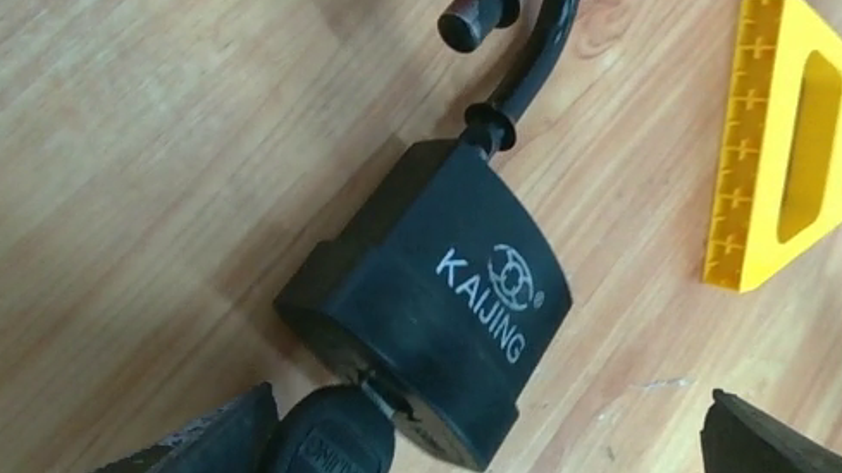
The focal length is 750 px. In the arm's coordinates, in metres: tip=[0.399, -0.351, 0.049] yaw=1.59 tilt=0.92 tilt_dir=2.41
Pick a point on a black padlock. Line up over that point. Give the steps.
Black padlock: at (422, 301)
Spot straight below the gripper: (474, 397)
Error right in the picture ≈ -0.012 m
Error up in the picture ≈ 0.021 m
Picture right, in the arm's axes = (cos(yaw), sin(yaw)) = (cos(1.59), sin(1.59)) = (-0.019, 1.000)
Picture up, in the arm's axes = (-sin(yaw), cos(yaw)) = (-1.000, -0.019)
Move = error right · picture right + error up · picture up = -0.012 · (-0.019, 1.000) + 0.021 · (-1.000, -0.019) = (-0.021, -0.012) m
Goal = tip + move = (0.399, -0.351) + (-0.021, -0.012) = (0.378, -0.363) m
Distance to move = √((-0.021)² + (-0.012)²) = 0.024 m
Lined up to begin with (within 0.02 m)? 0.024 ≥ 0.02, so no
